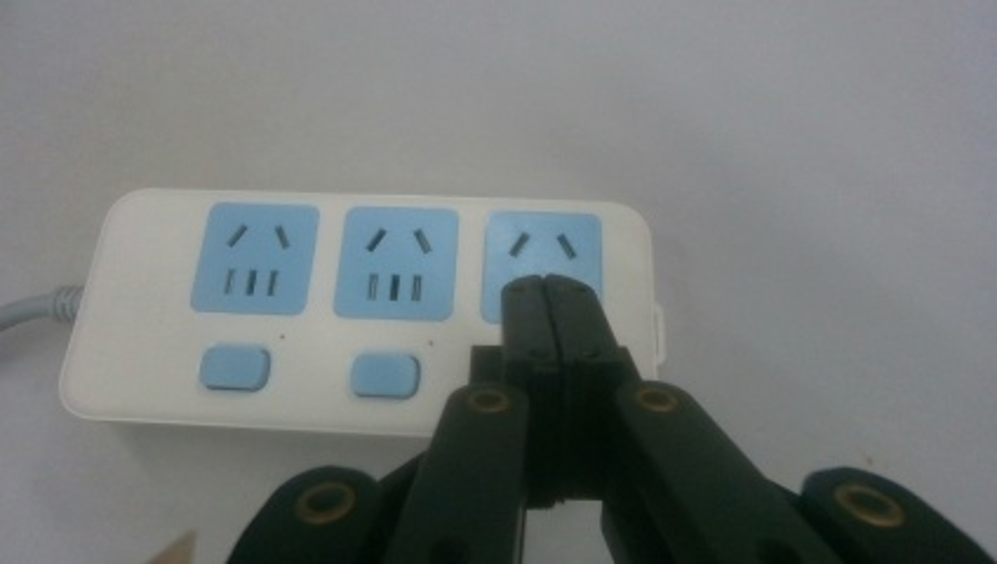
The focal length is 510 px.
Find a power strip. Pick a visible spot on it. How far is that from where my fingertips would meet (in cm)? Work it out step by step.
Where the fingertips would meet: pixel (538, 311), depth ≈ 11.2 cm
Power strip: pixel (353, 306), depth ≈ 14.6 cm
Forward = object depth - fingertip depth = 14.6 - 11.2 = 3.4 cm
Right of the fingertips ≈ -5.0 cm
Down from the fingertips ≈ 0.1 cm
Total distance = sqrt(forward^2 + right^2 + down^2) = sqrt(3.4^2 + (-5.0)^2 + 0.1^2) = 6.0 cm
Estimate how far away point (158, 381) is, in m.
0.140
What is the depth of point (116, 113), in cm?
20.1
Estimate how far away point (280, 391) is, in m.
0.139
